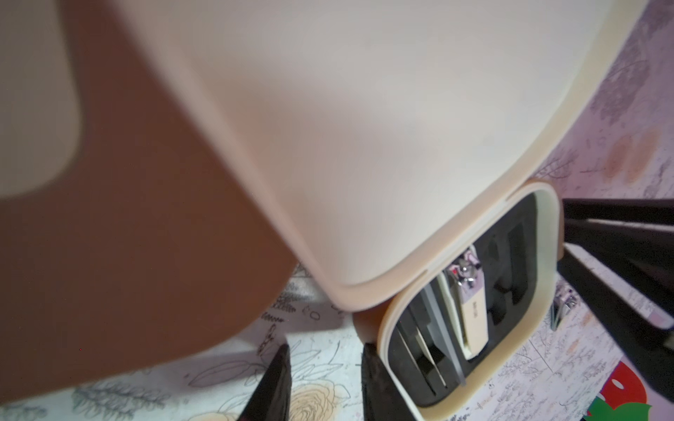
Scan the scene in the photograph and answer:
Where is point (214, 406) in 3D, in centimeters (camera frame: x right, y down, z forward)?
(-4.1, 6.3, 8.4)

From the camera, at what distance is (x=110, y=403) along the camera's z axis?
0.230ft

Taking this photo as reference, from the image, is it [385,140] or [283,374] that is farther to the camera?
[283,374]

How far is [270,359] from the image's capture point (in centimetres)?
8.9

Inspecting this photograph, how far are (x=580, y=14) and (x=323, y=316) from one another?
0.384 ft

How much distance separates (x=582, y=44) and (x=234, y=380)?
149 millimetres

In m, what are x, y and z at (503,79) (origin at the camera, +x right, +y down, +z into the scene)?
(0.046, -0.034, 0.062)

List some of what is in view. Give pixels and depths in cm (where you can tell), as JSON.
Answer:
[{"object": "shut brown case", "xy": [128, 254]}, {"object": "silvery clipper", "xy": [474, 313], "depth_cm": 10.2}]

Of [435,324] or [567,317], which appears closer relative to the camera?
[435,324]

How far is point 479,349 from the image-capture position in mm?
116

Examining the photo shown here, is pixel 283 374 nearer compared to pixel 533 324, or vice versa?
pixel 283 374

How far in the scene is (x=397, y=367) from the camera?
100 millimetres

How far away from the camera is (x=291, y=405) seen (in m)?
0.100

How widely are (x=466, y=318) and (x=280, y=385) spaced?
0.079 meters

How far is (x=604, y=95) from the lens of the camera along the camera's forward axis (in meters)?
0.115

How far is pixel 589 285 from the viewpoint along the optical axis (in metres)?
0.102

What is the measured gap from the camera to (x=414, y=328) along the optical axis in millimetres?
97

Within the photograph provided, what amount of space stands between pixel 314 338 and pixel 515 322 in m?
0.104
